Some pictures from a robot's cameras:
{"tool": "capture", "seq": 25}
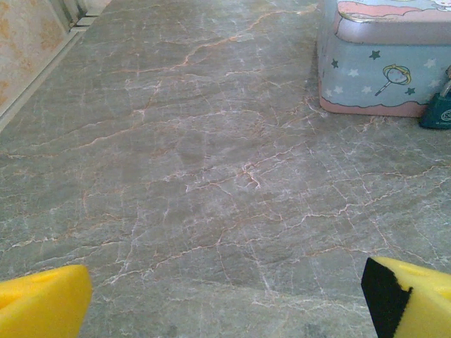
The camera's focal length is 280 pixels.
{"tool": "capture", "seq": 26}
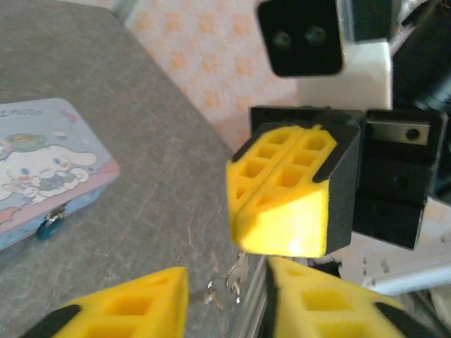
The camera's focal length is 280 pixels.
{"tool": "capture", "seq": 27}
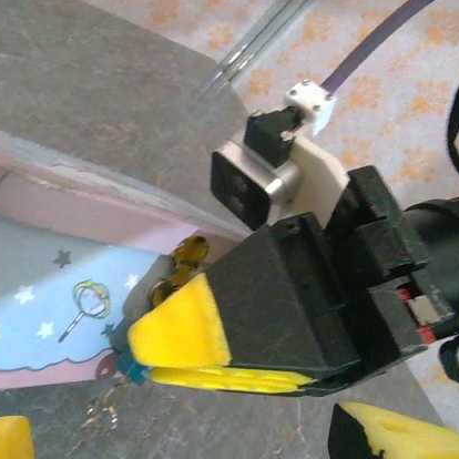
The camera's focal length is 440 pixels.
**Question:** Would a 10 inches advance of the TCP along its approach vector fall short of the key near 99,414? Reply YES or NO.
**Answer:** NO

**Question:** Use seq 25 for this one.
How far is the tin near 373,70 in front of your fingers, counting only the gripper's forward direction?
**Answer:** 5 inches

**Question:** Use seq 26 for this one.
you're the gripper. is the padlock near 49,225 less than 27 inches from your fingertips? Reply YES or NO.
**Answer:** YES

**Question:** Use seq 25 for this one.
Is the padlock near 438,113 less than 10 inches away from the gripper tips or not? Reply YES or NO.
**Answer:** YES

